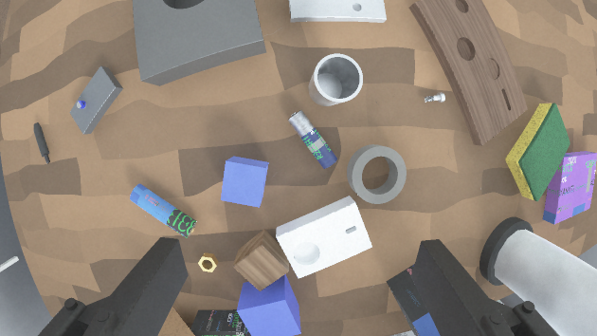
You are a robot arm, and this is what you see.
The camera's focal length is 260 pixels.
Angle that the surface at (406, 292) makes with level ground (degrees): 90
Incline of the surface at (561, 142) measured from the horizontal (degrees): 0
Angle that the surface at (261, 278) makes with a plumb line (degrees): 90
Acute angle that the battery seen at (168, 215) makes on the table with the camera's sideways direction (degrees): 32
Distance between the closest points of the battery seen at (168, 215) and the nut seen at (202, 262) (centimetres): 2
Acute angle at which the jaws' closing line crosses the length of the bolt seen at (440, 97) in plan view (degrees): 12
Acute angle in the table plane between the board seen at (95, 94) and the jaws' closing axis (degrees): 42
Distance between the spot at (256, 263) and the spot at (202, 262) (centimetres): 6
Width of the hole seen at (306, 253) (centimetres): 2
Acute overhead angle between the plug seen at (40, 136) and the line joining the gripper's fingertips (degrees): 63
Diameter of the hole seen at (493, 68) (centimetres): 2
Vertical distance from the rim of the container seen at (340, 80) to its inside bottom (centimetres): 5
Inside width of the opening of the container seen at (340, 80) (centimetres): 3
